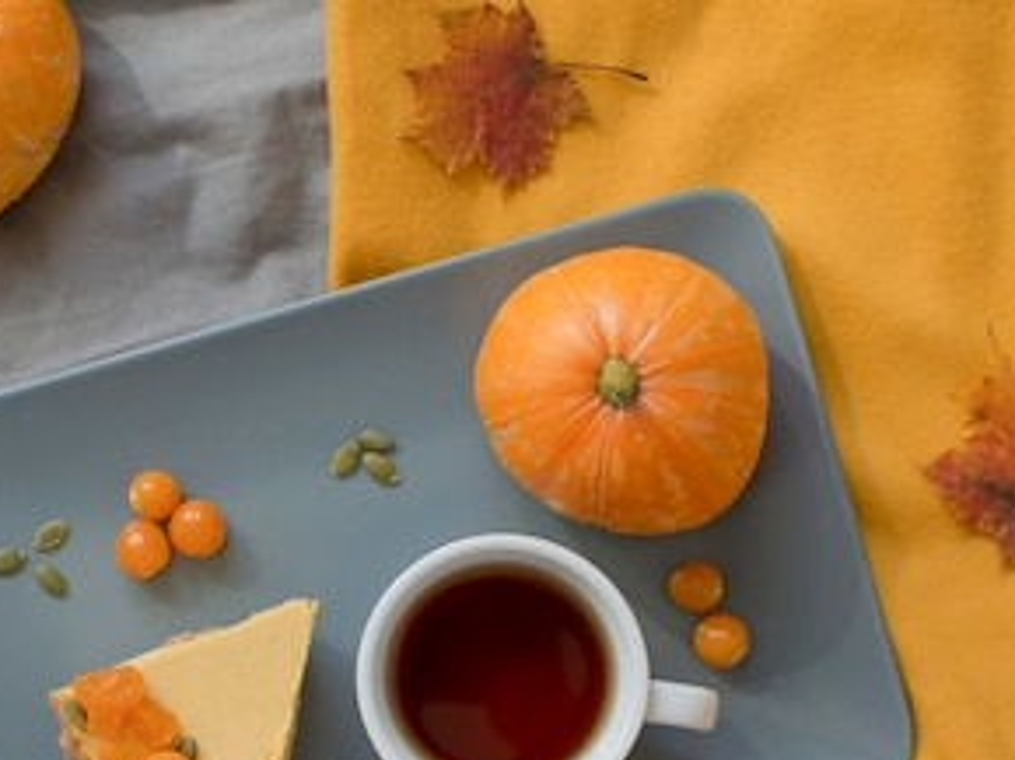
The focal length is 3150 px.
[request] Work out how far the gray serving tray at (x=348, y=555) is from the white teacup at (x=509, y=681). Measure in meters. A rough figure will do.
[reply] 0.07 meters
